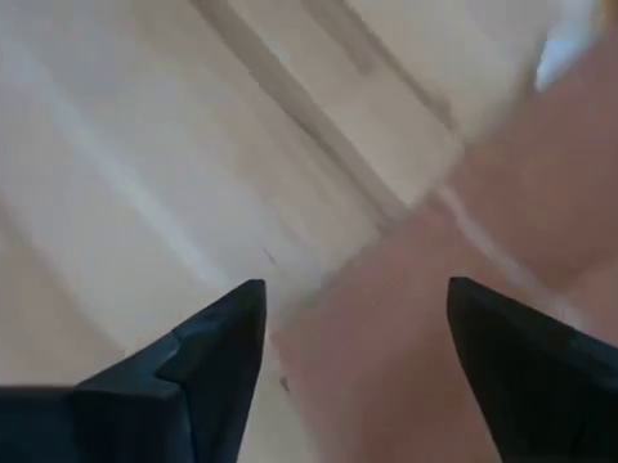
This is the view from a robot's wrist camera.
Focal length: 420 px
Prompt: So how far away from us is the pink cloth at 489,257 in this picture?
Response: 178 millimeters, roughly.

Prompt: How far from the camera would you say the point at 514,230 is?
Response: Estimated at 180 millimeters.

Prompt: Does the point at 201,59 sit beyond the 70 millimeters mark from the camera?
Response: yep

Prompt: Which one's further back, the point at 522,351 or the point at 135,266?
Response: Farther: the point at 135,266

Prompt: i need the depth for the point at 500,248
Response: It's 178 millimeters away.

